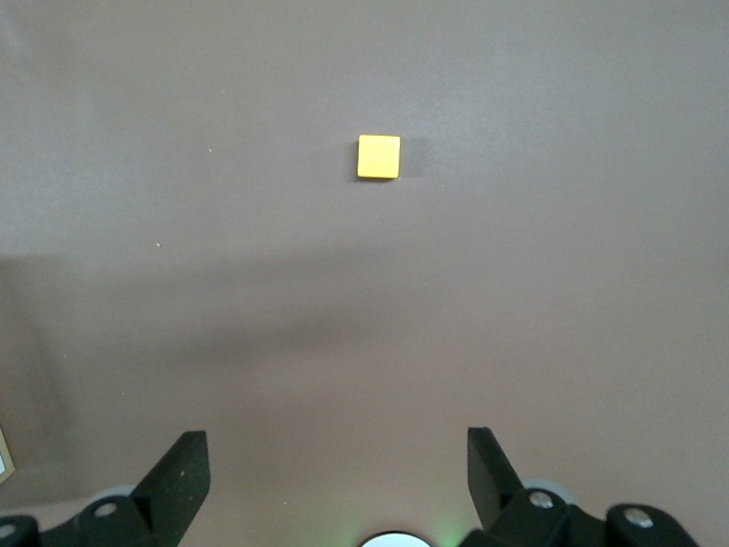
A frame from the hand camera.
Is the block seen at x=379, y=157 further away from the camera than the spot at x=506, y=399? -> nope
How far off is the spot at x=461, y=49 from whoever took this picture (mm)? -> 557mm
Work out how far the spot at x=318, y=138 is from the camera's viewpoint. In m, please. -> 0.58m
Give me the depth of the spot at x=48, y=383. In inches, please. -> 26in
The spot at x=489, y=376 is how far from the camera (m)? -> 0.65m
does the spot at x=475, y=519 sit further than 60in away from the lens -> nope
